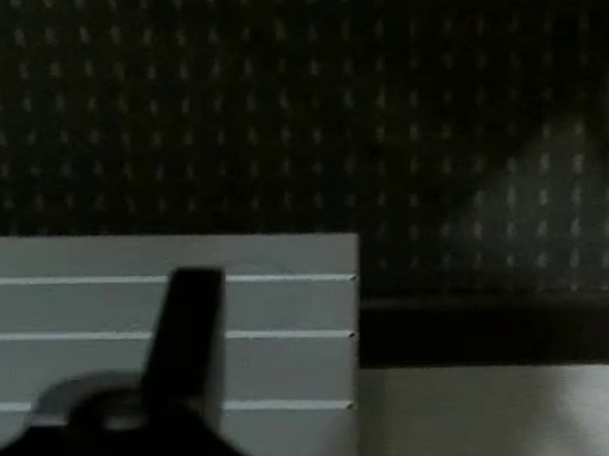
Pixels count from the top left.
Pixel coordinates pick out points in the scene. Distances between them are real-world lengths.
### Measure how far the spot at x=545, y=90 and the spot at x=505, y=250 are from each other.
The spot at x=545, y=90 and the spot at x=505, y=250 sit about 13.5 cm from each other.

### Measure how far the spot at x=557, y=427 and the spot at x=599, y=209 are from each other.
The spot at x=557, y=427 and the spot at x=599, y=209 sit about 18.1 cm from each other.

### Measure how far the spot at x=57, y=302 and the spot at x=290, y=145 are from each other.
The spot at x=57, y=302 and the spot at x=290, y=145 sit about 27.8 cm from each other.

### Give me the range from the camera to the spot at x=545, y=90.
The spot at x=545, y=90 appears at a camera distance of 84.7 cm.

